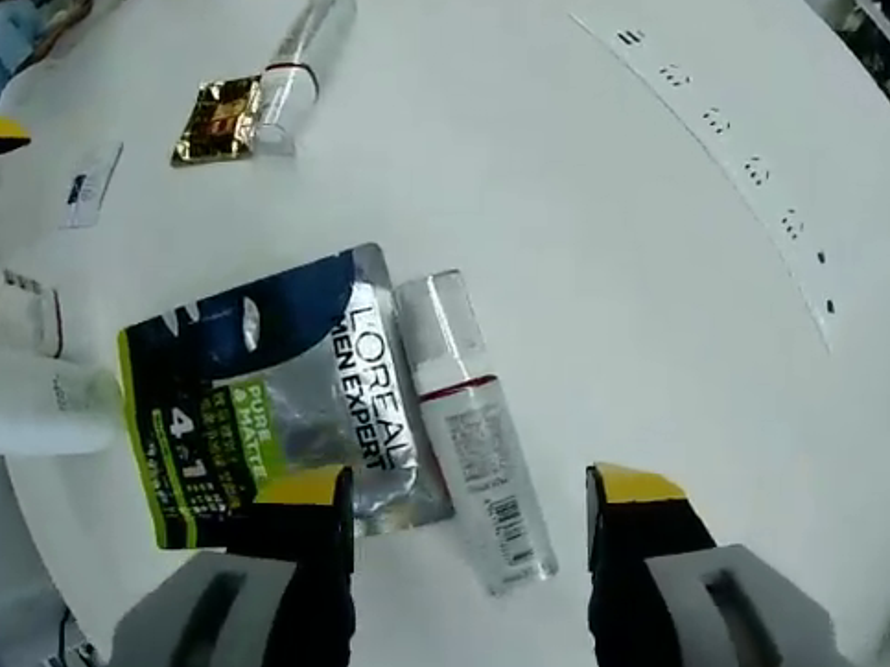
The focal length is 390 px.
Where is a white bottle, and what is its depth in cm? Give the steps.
Pixel: (463, 402)
Opposite edges: (434, 444), (509, 419)
Span in pixels = sqrt((509 - 434)**2 + (444 - 419)**2) = 79 px
Actual span ~ 2.6 cm
Depth = focal length * actual span / span in pixels = 390 * 2.6 / 79 = 12.8 cm
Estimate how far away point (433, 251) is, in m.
0.166
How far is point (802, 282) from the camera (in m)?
0.176
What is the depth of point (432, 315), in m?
0.134
